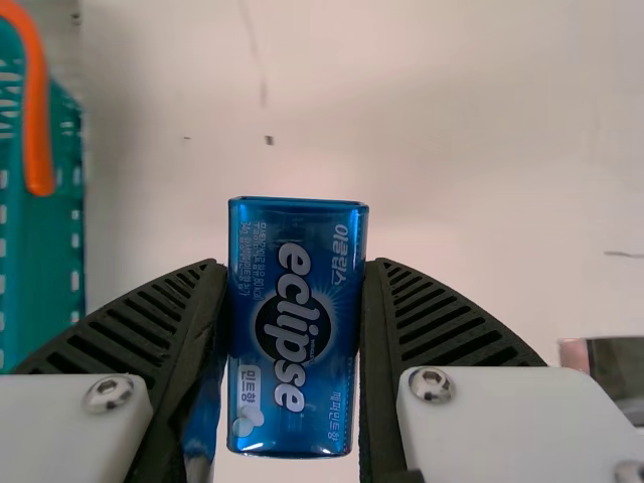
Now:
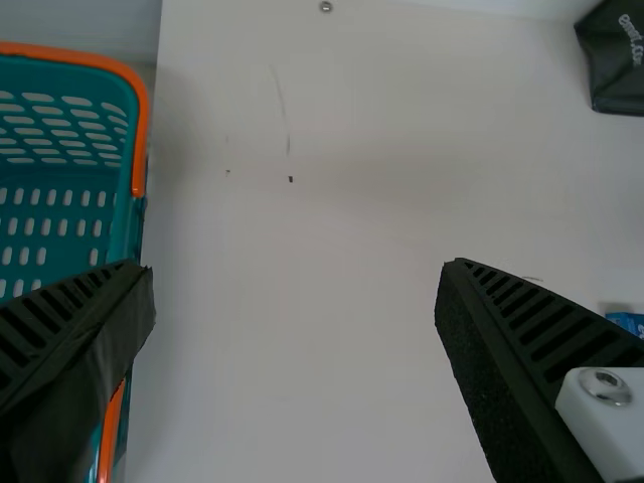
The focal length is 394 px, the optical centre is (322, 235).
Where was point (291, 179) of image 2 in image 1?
[269, 141]
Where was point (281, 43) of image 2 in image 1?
out of view
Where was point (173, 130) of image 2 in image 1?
[111, 88]
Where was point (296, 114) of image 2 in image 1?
[272, 47]
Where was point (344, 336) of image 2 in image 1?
hidden
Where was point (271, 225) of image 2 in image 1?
hidden
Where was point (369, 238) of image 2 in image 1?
[380, 217]
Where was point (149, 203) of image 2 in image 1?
[89, 191]
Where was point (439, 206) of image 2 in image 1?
[480, 163]
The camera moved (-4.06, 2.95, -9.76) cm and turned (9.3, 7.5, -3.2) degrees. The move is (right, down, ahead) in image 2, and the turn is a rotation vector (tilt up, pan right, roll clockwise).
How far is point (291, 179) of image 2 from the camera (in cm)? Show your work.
Same point in image 1: (269, 141)
Lens distortion: small
Without the rotation = (269, 141) rotated by (-9.3, -7.5, 3.2) degrees = (221, 201)
Disparity in x = 221 − 291 = -70 px
Pixels from centre = 221 − 322 = -101 px
Depth = (focal length × move right − pixels from centre × move ahead) ÷ disparity = (394 × (-4.06) − (-101) × (-9.76)) ÷ (-70) = (-1599.64 − 985.76) ÷ (-70) = -2585.4 ÷ (-70) = 36.9 cm
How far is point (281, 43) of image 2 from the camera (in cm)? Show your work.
Same point in image 1: out of view, so can't triangulate
Estimated depth ≈ 40.5 cm
